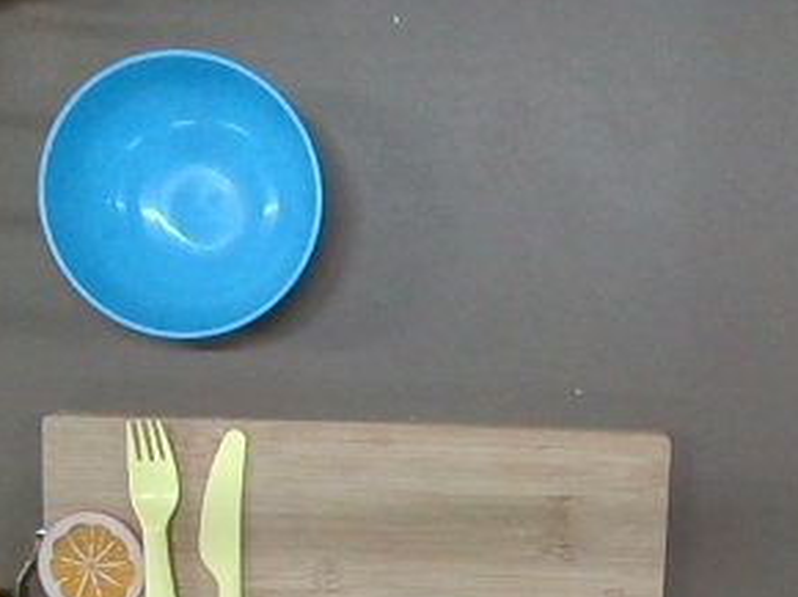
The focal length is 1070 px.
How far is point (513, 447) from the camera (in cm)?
56.1
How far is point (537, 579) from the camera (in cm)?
56.9
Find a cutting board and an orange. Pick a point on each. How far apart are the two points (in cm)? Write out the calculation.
Cutting board: at (455, 587), depth: about 56.8 cm
Orange: at (86, 562), depth: about 56.3 cm
Difference across the image: about 19.5 cm
Depth difference = 56.8 - 56.3 = 0.5 cm
Straight-line distance = sqrt(difference across the image^2 + depth difference^2) = sqrt(19.5^2 + 0.5^2) = 19.5 cm
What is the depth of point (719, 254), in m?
0.560
